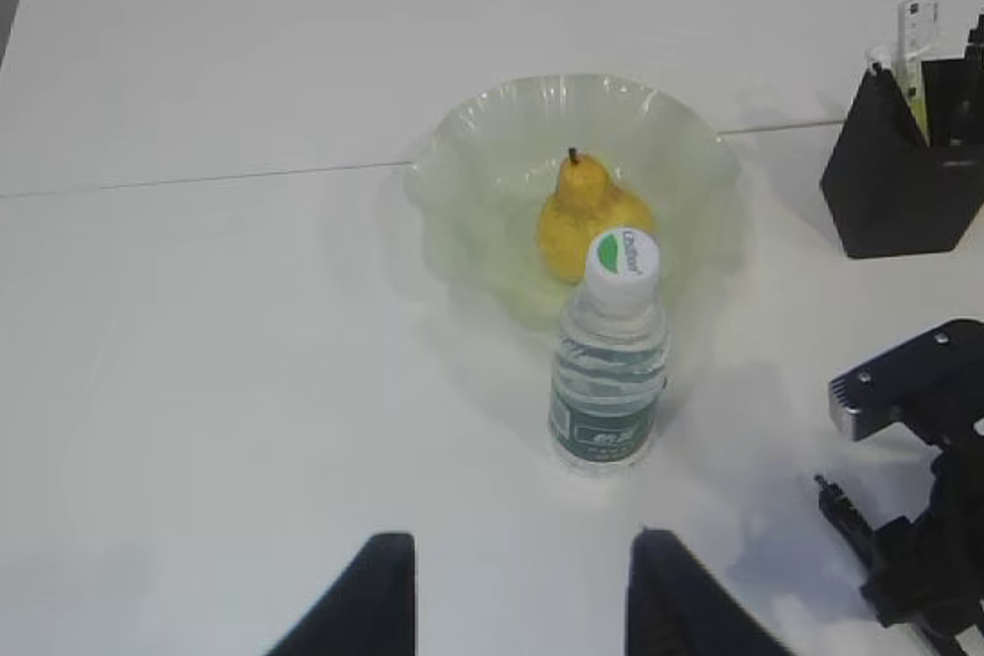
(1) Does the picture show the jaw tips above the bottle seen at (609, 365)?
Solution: no
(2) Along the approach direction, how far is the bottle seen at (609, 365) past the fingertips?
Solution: roughly 28.6 centimeters
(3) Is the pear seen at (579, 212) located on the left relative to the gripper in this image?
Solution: no
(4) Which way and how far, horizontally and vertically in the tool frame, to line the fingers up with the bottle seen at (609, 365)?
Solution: right: 4.5 centimeters, then down: 7.7 centimeters
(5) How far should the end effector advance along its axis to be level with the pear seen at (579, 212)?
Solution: roughly 43.4 centimeters
